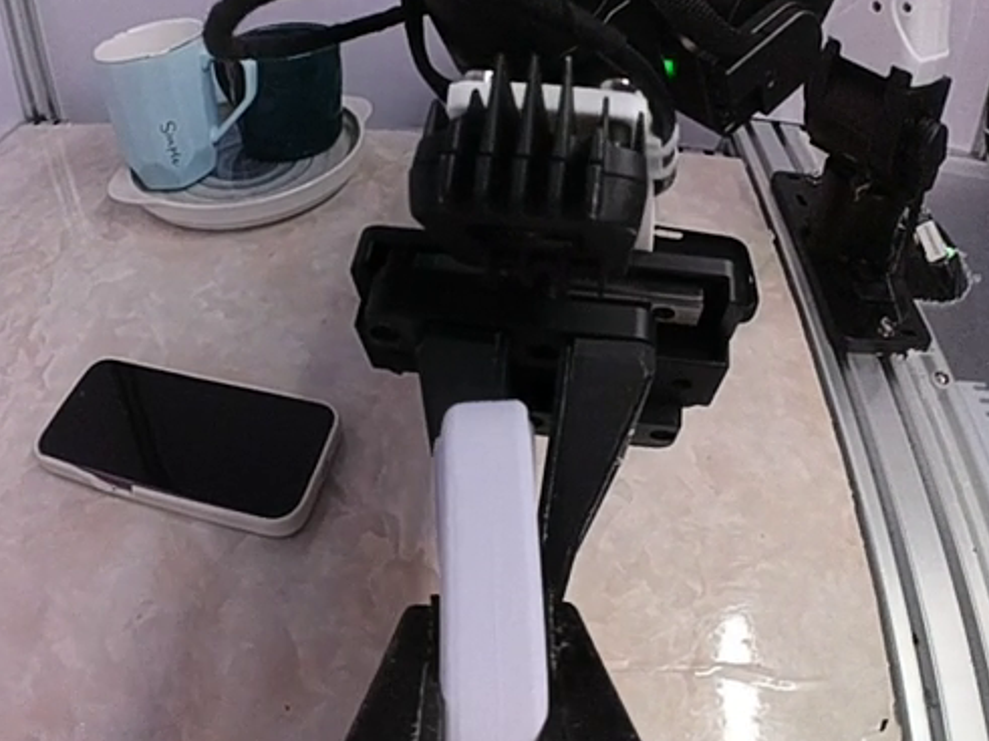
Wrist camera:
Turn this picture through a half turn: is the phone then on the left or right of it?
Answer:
right
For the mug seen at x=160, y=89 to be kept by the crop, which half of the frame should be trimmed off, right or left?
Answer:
right
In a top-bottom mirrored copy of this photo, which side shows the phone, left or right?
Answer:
left
